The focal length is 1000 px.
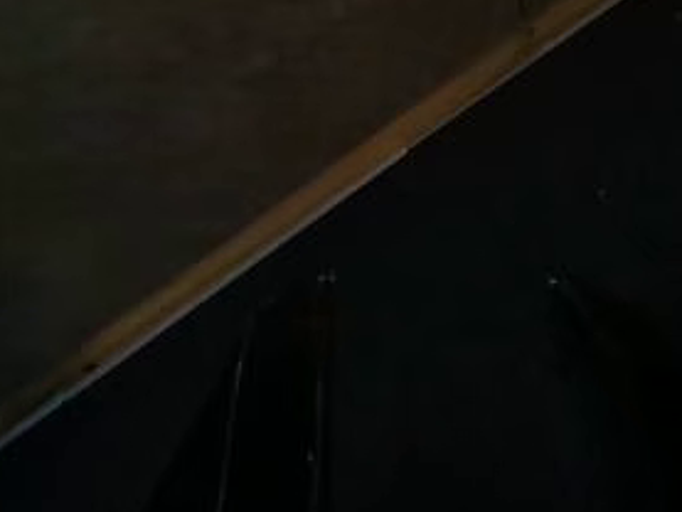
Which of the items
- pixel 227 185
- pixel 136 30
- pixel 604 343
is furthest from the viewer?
pixel 227 185

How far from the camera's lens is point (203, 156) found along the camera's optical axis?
682 mm

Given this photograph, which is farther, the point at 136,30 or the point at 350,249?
the point at 350,249

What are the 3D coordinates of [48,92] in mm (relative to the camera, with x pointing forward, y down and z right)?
(547, -91, -161)

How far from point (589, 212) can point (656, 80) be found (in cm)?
12.6

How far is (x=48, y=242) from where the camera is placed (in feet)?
2.174

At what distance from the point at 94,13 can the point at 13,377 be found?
0.364 meters

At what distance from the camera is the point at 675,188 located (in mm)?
739

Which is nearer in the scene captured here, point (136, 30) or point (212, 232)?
point (136, 30)

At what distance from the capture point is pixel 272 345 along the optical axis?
0.094 m

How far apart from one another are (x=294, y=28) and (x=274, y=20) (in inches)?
0.84

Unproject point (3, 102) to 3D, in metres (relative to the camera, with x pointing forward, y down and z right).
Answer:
(0.533, -0.083, -0.180)

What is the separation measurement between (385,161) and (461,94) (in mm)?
83

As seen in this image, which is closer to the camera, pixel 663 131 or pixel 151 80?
pixel 151 80

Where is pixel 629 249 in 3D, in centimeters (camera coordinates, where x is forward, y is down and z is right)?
(72.8, -0.6, 21.0)

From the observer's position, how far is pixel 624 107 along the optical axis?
0.769m

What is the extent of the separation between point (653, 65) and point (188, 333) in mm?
420

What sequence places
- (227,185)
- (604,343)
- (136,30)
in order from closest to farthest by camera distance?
(604,343), (136,30), (227,185)

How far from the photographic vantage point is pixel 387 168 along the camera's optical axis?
78.7 centimetres

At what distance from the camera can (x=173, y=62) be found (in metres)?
0.584

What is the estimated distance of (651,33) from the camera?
0.789m

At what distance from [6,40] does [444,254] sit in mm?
368

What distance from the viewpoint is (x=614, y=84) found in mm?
778
